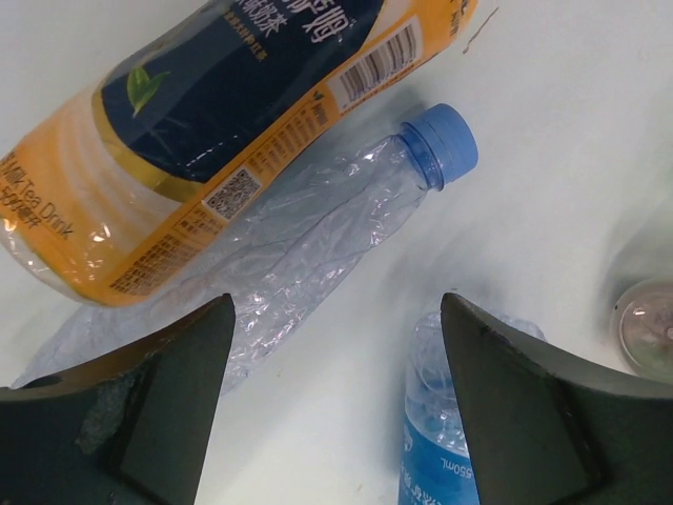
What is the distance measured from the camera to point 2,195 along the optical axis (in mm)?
115

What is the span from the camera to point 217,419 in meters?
0.204

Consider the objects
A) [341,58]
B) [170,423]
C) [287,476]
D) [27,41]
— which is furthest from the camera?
[287,476]

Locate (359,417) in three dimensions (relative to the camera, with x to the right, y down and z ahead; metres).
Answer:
(0.010, 0.085, 0.217)

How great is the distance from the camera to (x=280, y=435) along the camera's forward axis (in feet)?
0.694

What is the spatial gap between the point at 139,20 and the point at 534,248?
0.686ft

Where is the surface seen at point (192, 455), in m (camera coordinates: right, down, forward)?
(-0.040, 0.054, 0.111)

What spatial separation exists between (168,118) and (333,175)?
0.274ft

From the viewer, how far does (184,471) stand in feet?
0.344

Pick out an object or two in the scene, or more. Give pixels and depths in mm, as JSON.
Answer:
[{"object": "blue-labelled bottle", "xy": [442, 442], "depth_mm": 168}, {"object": "blue cap", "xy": [450, 143], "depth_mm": 163}]

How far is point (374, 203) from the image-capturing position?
19.4cm

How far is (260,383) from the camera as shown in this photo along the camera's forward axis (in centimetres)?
20.3

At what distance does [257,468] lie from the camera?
214 mm

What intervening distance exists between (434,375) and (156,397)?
0.127 meters

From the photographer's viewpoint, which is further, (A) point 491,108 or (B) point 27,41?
(A) point 491,108

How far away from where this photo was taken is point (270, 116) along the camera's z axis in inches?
4.95

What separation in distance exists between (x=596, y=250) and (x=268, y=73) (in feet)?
0.642

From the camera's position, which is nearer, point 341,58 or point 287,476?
point 341,58
